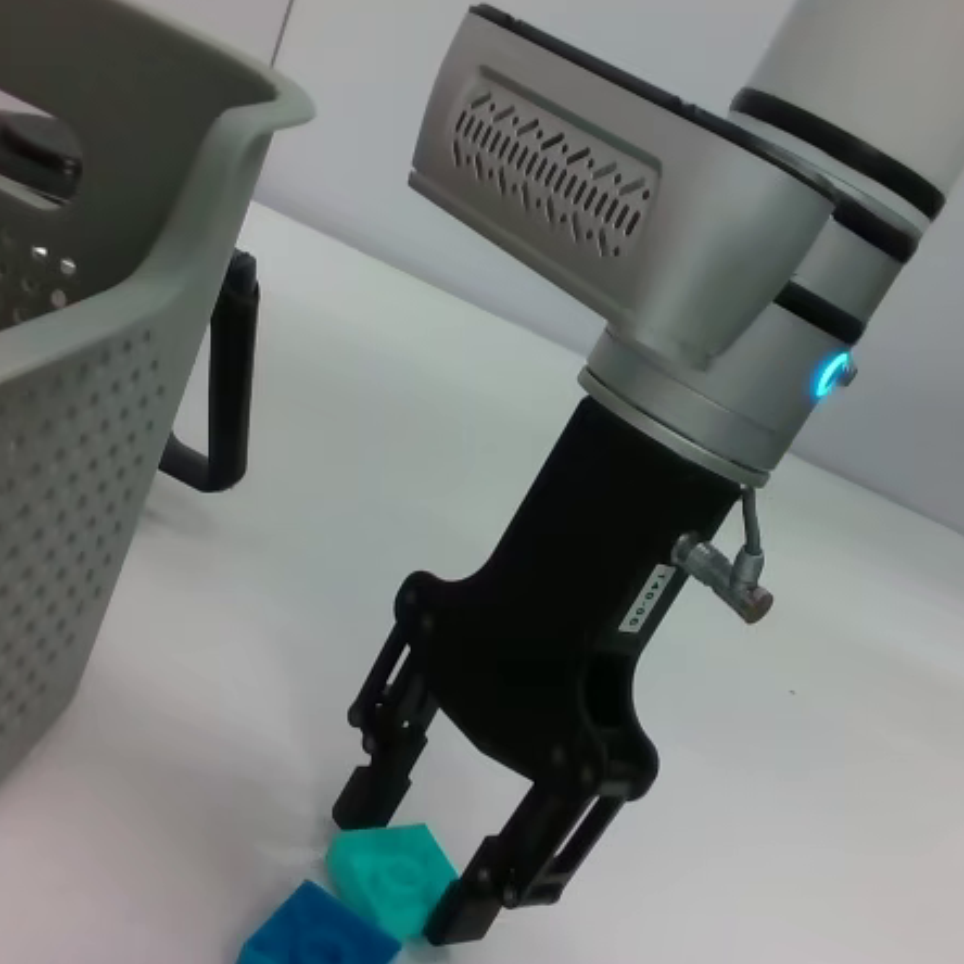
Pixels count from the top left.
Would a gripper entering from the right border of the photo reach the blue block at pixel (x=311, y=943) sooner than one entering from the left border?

no

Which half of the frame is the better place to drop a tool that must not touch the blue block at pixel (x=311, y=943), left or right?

right

